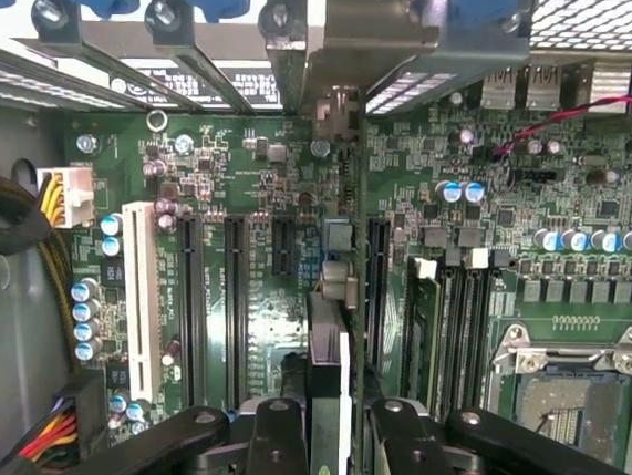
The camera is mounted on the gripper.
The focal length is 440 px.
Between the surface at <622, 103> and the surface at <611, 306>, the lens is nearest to the surface at <622, 103>.
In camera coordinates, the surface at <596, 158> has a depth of 19 cm.
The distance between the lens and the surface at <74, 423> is 18 cm.
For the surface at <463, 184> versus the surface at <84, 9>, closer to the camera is the surface at <84, 9>.
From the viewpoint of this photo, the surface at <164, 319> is 20 cm away.
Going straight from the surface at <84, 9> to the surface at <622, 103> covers 18 cm.
